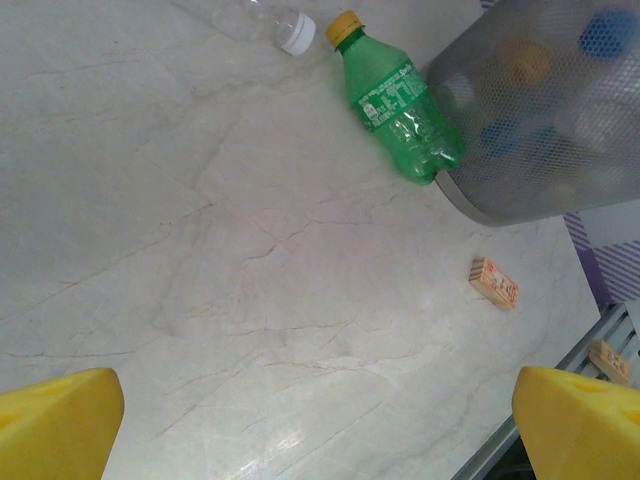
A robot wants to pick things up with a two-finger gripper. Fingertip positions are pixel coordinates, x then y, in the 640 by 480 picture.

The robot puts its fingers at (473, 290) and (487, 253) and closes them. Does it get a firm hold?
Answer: No

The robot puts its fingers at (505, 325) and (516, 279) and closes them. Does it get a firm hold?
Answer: No

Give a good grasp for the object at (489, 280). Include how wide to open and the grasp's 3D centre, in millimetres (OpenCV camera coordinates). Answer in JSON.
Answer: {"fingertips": [[466, 275], [509, 311]], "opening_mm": 74, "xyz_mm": [182, 55, 407]}

